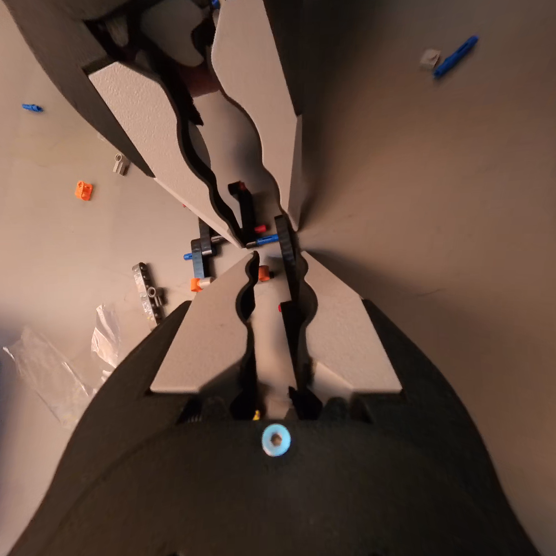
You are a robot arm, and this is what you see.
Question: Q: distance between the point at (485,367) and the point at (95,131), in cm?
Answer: Around 34.3 centimeters

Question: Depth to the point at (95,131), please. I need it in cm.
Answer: Around 21.4 centimeters

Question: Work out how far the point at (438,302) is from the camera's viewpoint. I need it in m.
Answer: Around 0.130 meters

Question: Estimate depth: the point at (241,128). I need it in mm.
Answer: Around 171 millimeters

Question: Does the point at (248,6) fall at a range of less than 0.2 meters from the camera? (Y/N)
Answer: Y

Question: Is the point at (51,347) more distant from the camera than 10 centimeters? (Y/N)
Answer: Y

